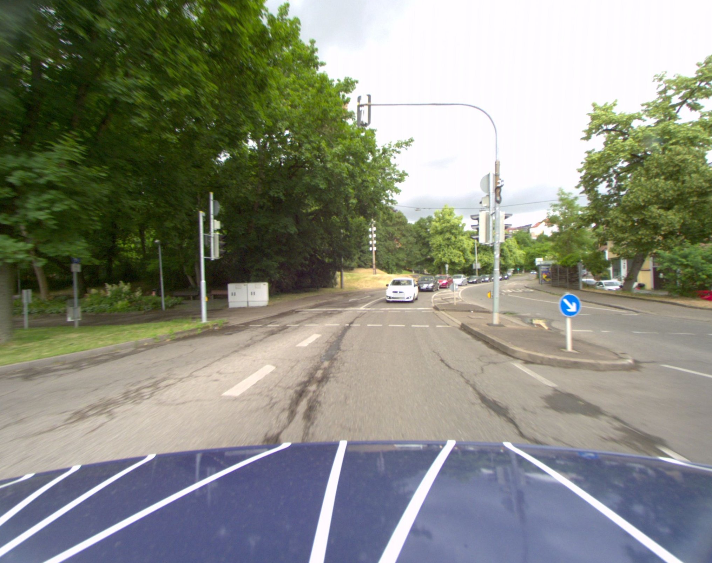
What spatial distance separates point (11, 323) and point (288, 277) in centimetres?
1645

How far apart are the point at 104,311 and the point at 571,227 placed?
34070 millimetres

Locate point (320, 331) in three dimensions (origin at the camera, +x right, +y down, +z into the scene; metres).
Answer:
(-1.16, 1.57, 10.07)

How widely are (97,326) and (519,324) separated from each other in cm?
1712

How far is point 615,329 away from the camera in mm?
9823

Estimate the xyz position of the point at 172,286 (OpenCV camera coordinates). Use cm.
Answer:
(-1929, 50, 3272)

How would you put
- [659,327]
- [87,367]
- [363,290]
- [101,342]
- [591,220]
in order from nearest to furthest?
[87,367], [101,342], [659,327], [591,220], [363,290]

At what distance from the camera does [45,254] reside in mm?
7912

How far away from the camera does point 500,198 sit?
8.69 m

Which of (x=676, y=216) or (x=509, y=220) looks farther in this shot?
(x=676, y=216)

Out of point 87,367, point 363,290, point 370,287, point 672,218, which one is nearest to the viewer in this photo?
point 87,367

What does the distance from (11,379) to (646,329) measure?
15840 millimetres

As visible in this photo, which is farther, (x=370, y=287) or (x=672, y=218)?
(x=370, y=287)

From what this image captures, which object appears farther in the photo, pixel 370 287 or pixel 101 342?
pixel 370 287

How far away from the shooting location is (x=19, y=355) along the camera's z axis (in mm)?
7688

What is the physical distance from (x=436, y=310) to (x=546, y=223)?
2009cm

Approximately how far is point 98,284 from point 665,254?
49.4 metres

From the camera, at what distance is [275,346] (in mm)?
8017

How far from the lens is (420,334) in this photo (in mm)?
9125

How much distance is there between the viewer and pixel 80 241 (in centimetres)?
921

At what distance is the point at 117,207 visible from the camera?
10.7 m

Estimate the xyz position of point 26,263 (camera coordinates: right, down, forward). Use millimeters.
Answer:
(-7648, -417, 7088)

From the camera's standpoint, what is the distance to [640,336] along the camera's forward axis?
8.72 metres
